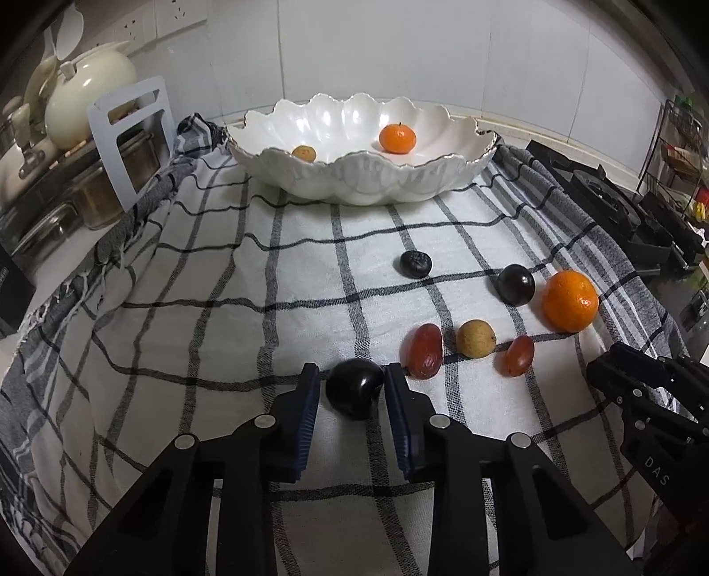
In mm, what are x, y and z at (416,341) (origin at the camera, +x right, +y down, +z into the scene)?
(34, 21, 140)

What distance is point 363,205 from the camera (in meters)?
0.214

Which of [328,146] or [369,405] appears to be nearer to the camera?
[369,405]

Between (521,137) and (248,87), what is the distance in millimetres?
496

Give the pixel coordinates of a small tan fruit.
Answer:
[303,153]

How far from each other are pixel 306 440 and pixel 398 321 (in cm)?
9.8

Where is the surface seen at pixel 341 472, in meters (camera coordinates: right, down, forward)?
(-0.004, 0.079, 0.108)

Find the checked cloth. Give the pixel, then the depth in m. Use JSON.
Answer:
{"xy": [221, 274], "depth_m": 0.187}

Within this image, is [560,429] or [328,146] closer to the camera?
[560,429]

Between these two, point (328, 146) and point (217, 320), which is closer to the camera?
point (217, 320)

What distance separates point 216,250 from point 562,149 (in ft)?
2.196

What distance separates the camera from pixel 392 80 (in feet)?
1.057

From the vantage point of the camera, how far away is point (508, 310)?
16.6 cm

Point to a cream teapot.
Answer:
(84,99)

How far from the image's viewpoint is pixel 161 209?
0.791ft

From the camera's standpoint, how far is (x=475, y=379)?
13.7 cm

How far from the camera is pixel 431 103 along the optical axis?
0.355 metres

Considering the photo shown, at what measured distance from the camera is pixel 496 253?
0.659 feet

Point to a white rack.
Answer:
[128,133]

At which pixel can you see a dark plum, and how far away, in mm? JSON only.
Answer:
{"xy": [354, 387], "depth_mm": 114}

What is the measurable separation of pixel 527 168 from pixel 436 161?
0.625 feet

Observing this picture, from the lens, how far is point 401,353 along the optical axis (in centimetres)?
14.7

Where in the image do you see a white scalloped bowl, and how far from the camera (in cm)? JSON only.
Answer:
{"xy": [368, 181], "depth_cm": 17.6}
